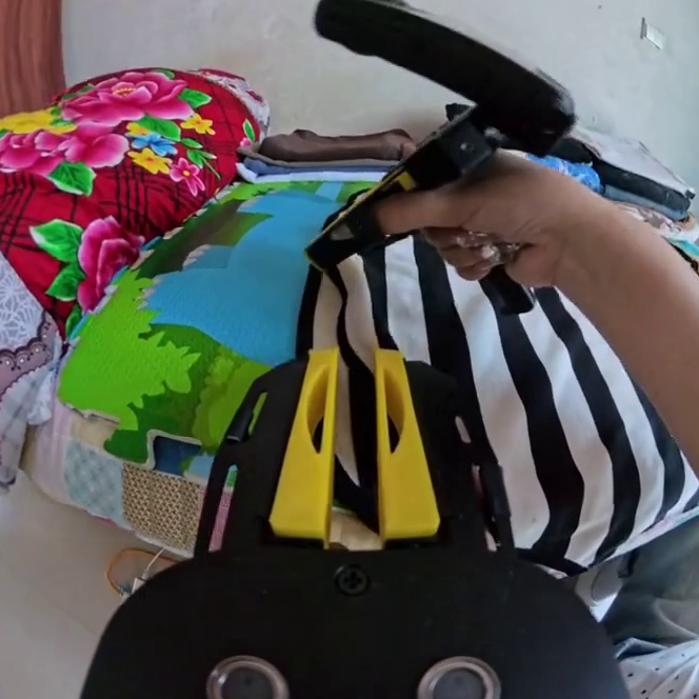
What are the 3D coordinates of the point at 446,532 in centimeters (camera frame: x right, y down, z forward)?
(2.2, 4.2, 5.9)

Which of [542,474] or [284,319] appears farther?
[284,319]

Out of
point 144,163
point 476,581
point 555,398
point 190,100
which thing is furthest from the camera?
point 190,100

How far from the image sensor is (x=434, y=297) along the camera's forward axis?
346mm

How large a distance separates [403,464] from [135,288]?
435 millimetres

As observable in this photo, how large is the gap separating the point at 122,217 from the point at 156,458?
1.160ft

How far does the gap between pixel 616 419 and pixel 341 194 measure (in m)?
0.644

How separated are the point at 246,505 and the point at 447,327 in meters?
0.288

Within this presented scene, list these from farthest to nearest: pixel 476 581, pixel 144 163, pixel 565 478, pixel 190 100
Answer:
1. pixel 190 100
2. pixel 144 163
3. pixel 565 478
4. pixel 476 581

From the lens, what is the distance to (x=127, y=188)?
358 mm

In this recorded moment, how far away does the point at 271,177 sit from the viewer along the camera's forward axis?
2.211 feet

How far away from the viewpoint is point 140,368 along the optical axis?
0.270 m

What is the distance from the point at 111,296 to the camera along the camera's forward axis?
340mm

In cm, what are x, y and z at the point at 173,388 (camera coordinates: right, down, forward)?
(-17.2, 3.9, 25.9)

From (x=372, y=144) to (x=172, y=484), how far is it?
2.695ft

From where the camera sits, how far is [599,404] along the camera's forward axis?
241 millimetres

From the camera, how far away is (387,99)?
0.880m

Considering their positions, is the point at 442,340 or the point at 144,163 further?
the point at 144,163

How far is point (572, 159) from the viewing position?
60.8cm

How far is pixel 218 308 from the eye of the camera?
33.2 centimetres

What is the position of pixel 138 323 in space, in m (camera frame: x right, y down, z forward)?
(-0.258, -0.030, 0.309)

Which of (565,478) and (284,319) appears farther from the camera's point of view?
(284,319)

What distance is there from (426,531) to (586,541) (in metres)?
0.266
